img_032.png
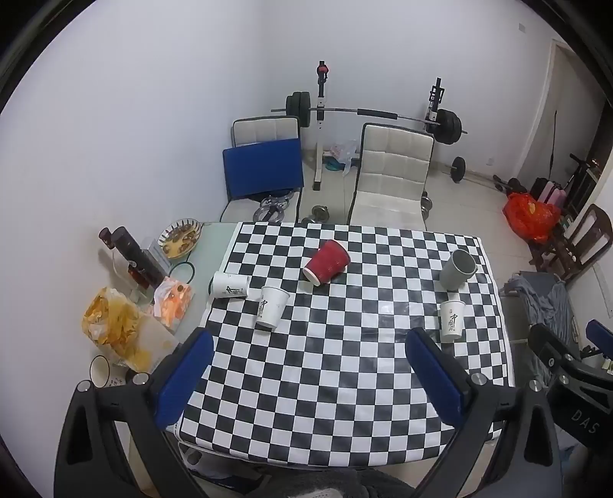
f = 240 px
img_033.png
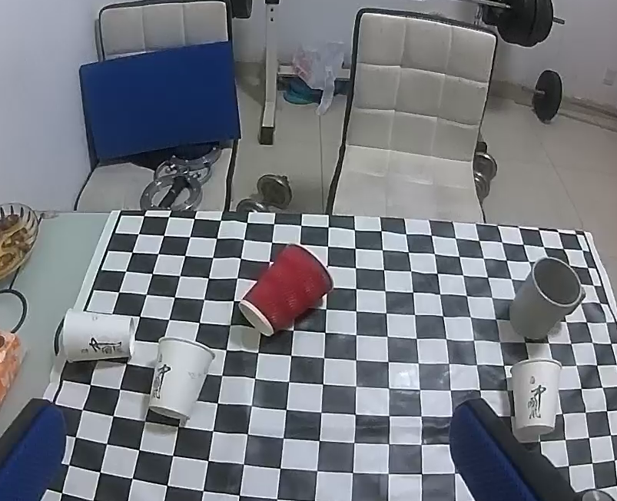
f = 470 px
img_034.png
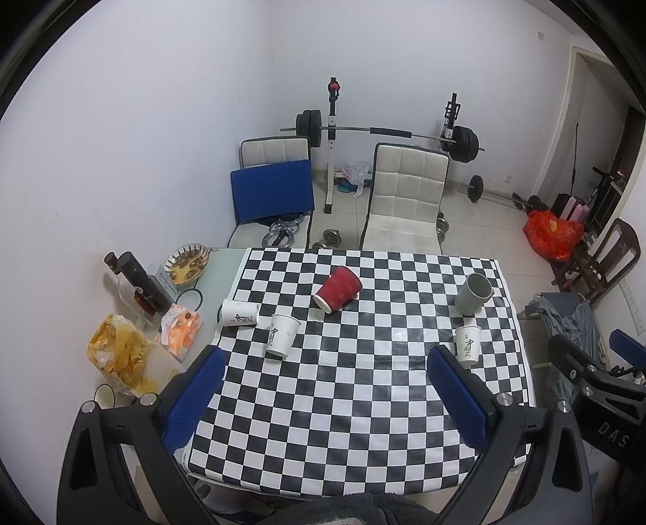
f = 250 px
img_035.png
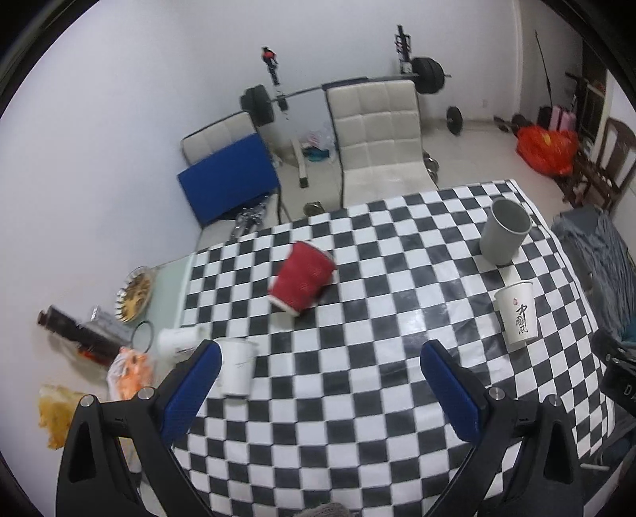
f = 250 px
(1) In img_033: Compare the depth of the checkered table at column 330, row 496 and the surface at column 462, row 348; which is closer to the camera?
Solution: the checkered table at column 330, row 496
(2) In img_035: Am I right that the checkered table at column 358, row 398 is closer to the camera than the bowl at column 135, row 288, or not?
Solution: yes
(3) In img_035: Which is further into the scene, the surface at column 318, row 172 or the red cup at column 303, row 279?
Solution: the surface at column 318, row 172
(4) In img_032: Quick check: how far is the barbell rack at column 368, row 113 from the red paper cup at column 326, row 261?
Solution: 162.4 cm
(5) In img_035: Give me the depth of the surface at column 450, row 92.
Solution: 165.9 cm
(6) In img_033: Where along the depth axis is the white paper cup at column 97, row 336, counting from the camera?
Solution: 55.9 cm
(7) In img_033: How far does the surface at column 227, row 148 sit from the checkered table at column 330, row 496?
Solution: 108.1 cm
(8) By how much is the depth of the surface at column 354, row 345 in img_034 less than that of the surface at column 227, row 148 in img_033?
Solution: 77.6 cm
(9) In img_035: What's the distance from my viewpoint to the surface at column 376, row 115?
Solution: 90.1 cm
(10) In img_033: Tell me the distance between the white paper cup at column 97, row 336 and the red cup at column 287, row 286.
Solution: 25.8 cm
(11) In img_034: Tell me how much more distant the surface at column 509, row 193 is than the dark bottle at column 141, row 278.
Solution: 178.2 cm
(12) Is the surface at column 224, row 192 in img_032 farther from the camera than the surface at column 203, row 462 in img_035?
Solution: yes
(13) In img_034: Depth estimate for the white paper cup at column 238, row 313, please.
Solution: 59.1 cm
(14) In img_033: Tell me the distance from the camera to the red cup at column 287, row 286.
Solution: 61.8 cm
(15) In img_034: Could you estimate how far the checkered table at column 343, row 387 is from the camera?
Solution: 52.8 cm
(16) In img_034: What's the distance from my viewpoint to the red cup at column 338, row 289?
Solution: 62.3 cm
